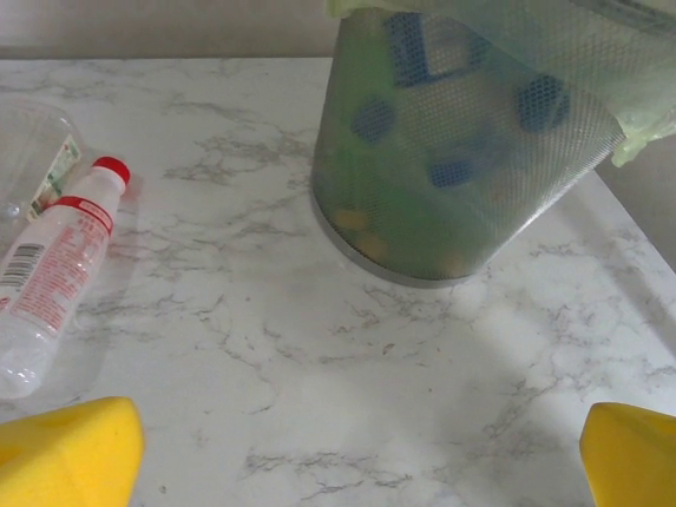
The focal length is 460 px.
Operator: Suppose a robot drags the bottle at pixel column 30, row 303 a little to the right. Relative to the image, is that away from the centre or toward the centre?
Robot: toward the centre
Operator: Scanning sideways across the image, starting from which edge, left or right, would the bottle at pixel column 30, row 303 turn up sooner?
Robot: left
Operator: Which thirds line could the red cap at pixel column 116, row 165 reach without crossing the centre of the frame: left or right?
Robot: left
